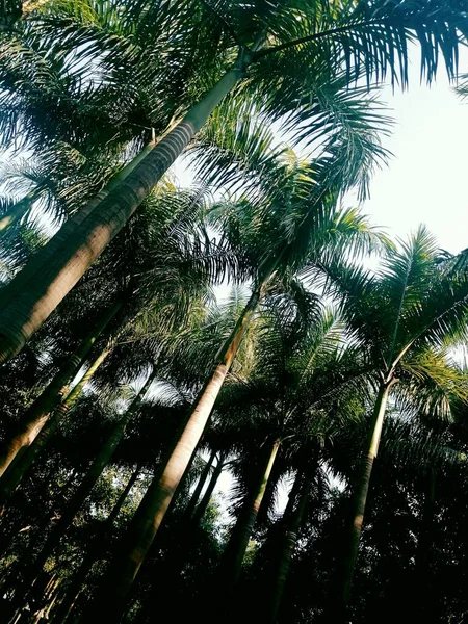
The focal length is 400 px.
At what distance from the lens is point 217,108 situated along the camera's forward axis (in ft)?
17.9

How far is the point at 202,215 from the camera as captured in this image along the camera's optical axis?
8234mm

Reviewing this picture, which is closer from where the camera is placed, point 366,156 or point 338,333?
point 366,156

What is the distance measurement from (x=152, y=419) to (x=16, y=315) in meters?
13.1

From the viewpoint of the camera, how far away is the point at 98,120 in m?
5.90

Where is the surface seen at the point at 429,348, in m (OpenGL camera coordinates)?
(3.67, -0.70, -7.57)

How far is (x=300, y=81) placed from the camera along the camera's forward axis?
175 inches

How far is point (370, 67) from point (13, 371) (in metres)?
16.0

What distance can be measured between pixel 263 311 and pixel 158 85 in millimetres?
4329

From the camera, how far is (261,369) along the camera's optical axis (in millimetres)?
10414

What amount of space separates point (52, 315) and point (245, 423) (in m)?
6.42

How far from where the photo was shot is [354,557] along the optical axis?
6098 mm

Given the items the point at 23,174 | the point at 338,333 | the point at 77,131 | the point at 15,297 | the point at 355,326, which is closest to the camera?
the point at 15,297

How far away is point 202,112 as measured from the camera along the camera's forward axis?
3.84 m

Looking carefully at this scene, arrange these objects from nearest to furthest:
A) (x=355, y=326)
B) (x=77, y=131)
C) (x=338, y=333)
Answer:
1. (x=77, y=131)
2. (x=355, y=326)
3. (x=338, y=333)

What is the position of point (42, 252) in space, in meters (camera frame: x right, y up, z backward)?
(-1.91, 0.60, -4.00)

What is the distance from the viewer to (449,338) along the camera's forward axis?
732cm

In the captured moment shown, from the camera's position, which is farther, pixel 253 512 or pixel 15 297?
pixel 253 512

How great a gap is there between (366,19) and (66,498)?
18.1 m

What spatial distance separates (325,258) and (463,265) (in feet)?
8.01

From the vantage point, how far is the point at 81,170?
7000mm

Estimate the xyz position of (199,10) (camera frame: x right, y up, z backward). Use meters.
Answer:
(-0.34, 2.98, -3.97)

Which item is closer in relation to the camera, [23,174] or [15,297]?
[15,297]
